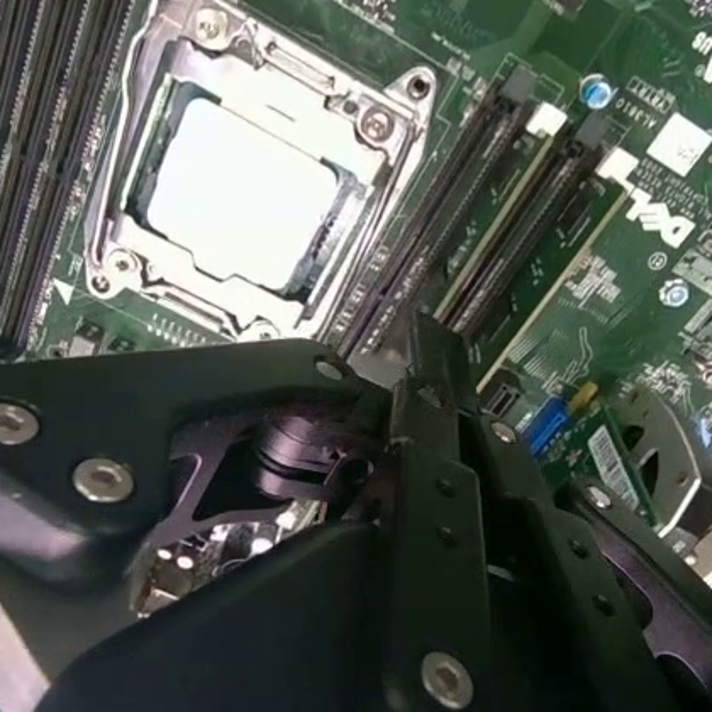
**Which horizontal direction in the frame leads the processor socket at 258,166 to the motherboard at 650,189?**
right

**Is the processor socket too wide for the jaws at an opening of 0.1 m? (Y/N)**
N

